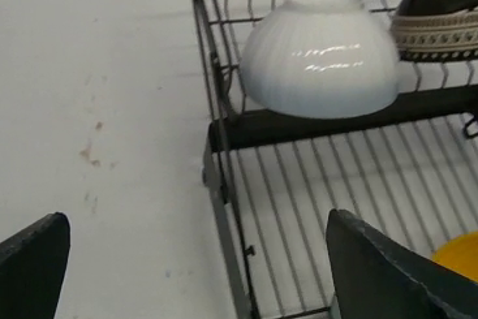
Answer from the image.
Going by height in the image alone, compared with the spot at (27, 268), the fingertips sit higher.
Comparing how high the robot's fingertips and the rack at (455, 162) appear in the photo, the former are lower.
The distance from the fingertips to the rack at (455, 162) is 41.2 cm.
